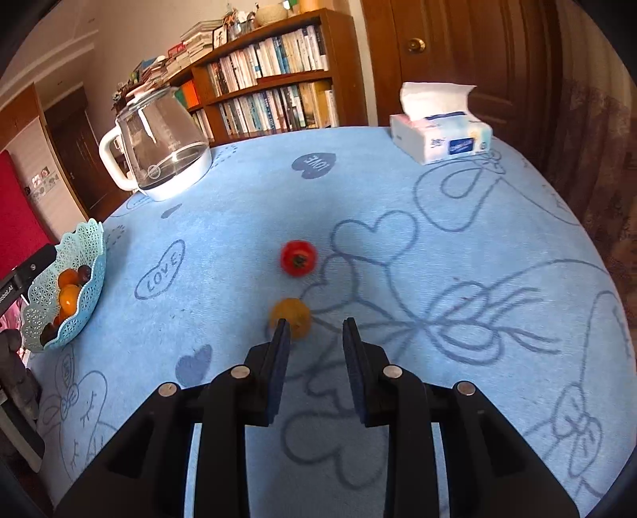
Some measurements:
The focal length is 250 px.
Q1. In this image, is the red fruit at pixel column 297, row 254 narrower than 46 mm? Return JSON.
A1. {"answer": true}

Q2. Which is the far one, the red fruit at pixel column 297, row 254 or the white-and-blue tissue box? Return JSON.
A2. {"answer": "white-and-blue tissue box"}

Q3. what is distance between the red fruit at pixel column 297, row 254 and the white-and-blue tissue box at pixel column 436, row 128
Answer in mm. A rough figure will do. Return JSON.
A3. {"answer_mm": 237}

